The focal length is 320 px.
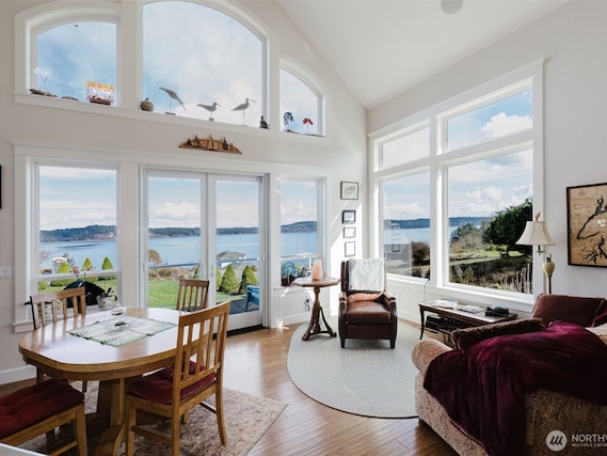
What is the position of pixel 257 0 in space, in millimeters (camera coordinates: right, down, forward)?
(-661, -3272, 4593)

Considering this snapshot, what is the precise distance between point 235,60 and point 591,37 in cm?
405

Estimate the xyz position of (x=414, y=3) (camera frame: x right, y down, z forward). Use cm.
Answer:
(133, -269, 383)

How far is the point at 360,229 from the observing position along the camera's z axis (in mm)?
5588

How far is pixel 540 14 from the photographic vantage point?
3331 mm

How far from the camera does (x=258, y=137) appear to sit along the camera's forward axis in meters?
4.58

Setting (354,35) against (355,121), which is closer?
(354,35)

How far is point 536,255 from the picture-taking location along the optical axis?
341 centimetres

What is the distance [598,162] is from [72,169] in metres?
5.34

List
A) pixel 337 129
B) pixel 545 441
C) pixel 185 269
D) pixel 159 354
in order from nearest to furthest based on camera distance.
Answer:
pixel 545 441 → pixel 159 354 → pixel 185 269 → pixel 337 129

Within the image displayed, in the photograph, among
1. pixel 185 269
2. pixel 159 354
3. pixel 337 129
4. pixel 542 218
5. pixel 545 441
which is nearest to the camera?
pixel 545 441

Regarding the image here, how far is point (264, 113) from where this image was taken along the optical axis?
15.7 ft

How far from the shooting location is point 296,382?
303 cm

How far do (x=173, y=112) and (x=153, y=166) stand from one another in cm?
76

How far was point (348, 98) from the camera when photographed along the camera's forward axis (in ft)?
18.1

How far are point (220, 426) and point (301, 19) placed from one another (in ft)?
17.1

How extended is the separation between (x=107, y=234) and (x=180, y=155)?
1.28 metres

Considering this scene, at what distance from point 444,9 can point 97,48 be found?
4053mm

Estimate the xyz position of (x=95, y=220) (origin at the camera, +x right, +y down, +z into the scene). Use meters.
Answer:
(-2.41, -0.09, 3.69)

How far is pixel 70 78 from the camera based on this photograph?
3.56m

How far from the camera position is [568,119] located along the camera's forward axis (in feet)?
10.2

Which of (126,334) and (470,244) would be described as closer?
(126,334)

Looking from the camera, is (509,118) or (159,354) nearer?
(159,354)
